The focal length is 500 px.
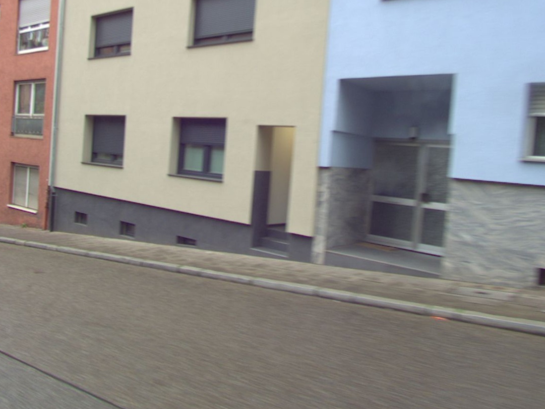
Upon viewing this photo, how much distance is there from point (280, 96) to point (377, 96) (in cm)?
198

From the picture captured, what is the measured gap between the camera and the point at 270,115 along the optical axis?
9.75m

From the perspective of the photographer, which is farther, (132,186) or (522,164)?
(132,186)

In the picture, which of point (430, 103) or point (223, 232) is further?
point (223, 232)

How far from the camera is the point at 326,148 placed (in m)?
9.08

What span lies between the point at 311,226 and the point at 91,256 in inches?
191

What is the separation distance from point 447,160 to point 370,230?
79.2 inches

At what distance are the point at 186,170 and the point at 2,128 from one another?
29.4ft

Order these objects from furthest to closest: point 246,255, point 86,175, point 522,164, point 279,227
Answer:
point 86,175 > point 279,227 > point 246,255 > point 522,164

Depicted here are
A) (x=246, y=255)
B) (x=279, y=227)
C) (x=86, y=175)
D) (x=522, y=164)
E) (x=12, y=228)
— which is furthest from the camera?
(x=12, y=228)

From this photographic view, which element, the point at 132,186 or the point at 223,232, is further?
the point at 132,186

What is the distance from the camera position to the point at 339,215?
9.44 meters

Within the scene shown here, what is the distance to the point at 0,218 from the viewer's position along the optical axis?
16.9 metres

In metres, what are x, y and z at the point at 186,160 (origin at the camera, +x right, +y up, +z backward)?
(-2.07, 1.02, -11.87)

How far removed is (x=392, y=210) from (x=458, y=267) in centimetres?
169

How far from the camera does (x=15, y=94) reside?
16.4 metres

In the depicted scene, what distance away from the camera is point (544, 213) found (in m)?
7.25

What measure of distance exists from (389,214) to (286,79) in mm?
3307

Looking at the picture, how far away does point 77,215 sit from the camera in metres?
14.1

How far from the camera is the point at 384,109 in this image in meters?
10.0

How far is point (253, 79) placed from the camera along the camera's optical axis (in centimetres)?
991

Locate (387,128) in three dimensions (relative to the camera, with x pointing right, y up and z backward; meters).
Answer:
(2.22, 1.44, -9.99)

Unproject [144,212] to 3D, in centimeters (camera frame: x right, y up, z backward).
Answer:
(-316, -19, -1217)
